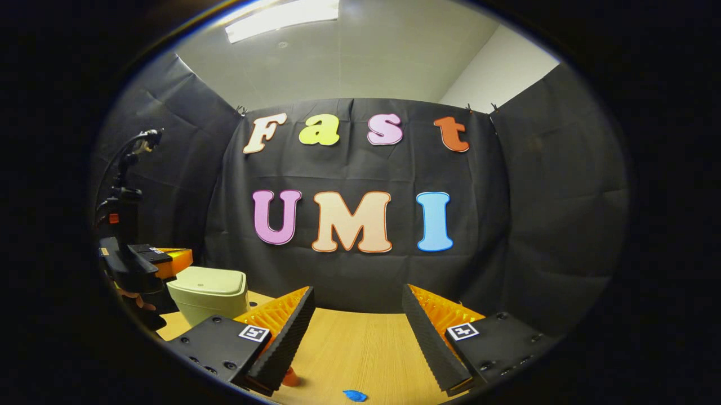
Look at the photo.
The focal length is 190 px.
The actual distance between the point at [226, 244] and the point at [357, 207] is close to 76.0 centimetres.
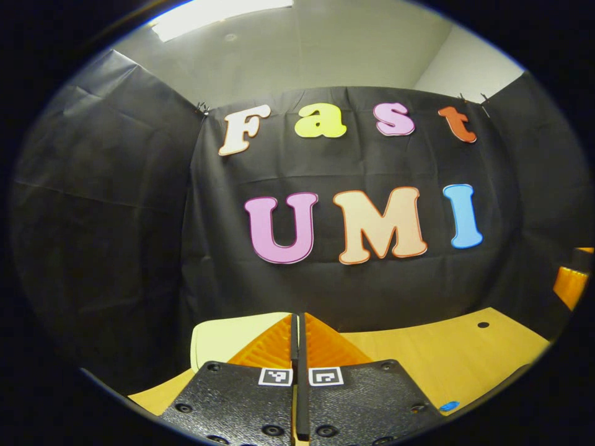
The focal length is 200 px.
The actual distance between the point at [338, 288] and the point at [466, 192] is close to 64.6 centimetres.
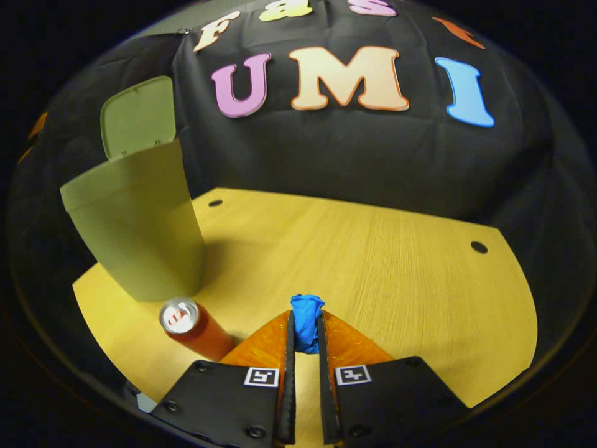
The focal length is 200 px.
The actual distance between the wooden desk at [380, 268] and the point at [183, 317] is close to 33.8 centimetres.
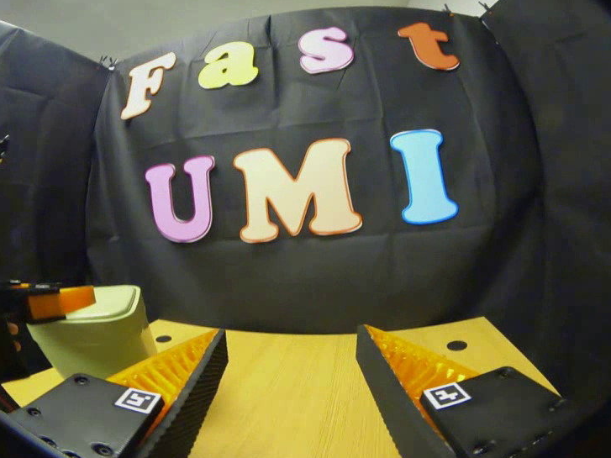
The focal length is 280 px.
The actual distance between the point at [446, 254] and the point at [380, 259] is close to 19.3 centimetres.
